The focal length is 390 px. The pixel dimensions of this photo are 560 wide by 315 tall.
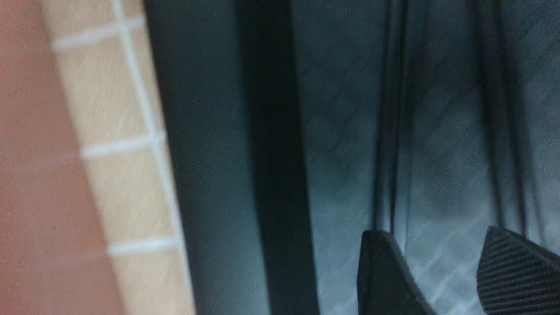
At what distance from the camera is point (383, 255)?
0.100m

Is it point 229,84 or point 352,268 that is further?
point 352,268

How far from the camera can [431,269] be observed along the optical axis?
14.6 cm

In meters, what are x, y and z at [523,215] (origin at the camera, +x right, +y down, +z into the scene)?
(0.082, 0.018, 0.134)

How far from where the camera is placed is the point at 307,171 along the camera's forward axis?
0.144m

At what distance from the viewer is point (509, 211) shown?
13.6cm

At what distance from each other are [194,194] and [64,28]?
0.273 ft

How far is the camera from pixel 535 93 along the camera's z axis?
0.125 metres

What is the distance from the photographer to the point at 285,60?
5.19 inches

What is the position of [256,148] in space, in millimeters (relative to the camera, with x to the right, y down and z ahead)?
(-8, -4, 118)

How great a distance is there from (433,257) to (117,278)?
0.127 metres

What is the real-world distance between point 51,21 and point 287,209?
111 mm

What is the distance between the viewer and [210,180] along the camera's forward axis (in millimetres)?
120

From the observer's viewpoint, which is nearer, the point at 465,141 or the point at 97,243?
the point at 465,141

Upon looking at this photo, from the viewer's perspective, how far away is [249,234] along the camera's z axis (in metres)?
0.123

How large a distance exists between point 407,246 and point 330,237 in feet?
0.093

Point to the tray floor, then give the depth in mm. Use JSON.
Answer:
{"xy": [341, 131], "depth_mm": 139}

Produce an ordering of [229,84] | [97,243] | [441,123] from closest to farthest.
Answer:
[229,84] → [441,123] → [97,243]
